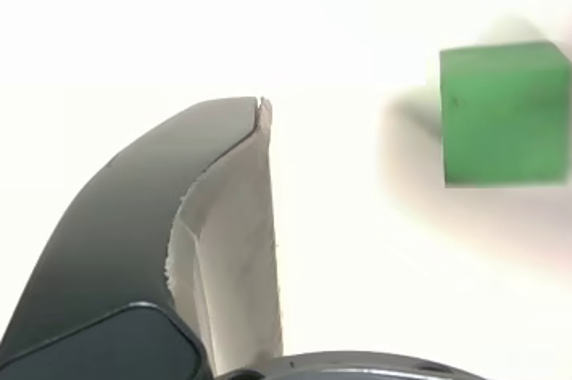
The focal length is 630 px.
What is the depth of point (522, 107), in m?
0.207
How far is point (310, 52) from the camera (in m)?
0.252
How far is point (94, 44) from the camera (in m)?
0.274
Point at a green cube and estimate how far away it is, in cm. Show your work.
Location: (508, 134)
Edge pixels: (505, 46), (510, 184)
Size in the image = sqrt((510 - 505)**2 + (184 - 46)**2) = 138 px
Physical size ~ 4.9 cm
Distance = focal length * physical size / size in the image = 630 * 4.9 / 138 = 22.4 cm
